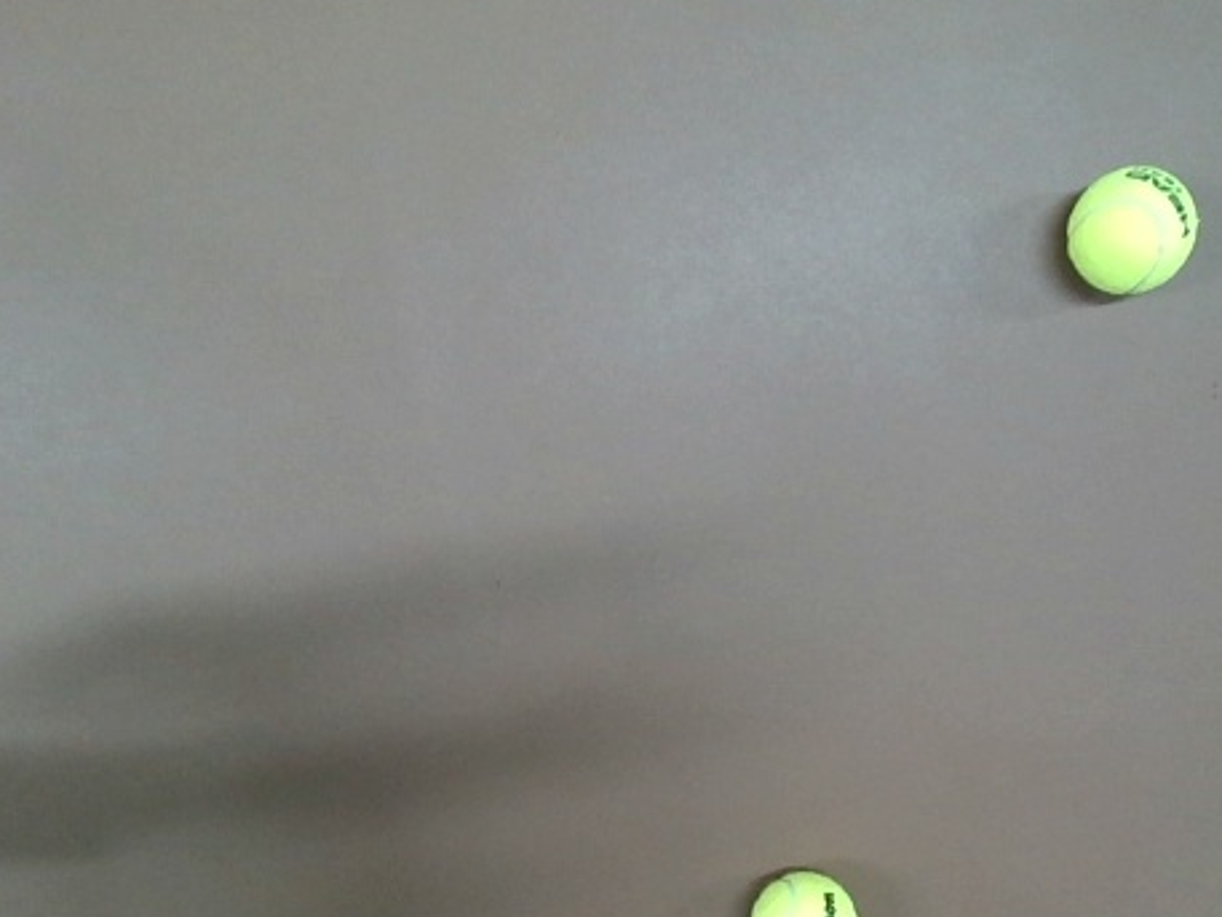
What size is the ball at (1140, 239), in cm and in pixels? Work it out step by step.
True size: about 6.8 cm
Endpoints: (1088, 187), (1175, 274)
Size in the image = sqrt((1175 - 1088)^2 + (274 - 187)^2) = 123 px
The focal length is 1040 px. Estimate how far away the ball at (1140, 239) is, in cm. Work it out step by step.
Depth = focal length * true size / size in the image = 1040 * 6.8 / 123 = 57.5 cm
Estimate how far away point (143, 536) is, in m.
0.619
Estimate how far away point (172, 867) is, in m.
0.667
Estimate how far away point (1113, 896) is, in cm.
69.3
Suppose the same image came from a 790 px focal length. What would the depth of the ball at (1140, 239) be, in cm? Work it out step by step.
Depth = focal length * true size / size in the image = 790 * 6.8 / 123 = 43.7 cm
